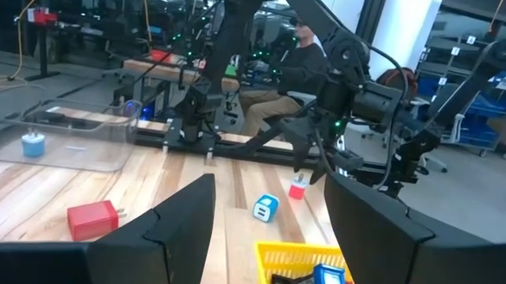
### If motion from the red block at (93, 217)'s position to the blue block at (266, 205)'s position continued one more equal step, would it end up to the right or left of the blue block at (266, 205)?
right

### If the red block at (93, 217) and the blue block at (266, 205) exchange spots in this image, where does the red block at (93, 217) sit relative to the blue block at (266, 205), left or right?
right

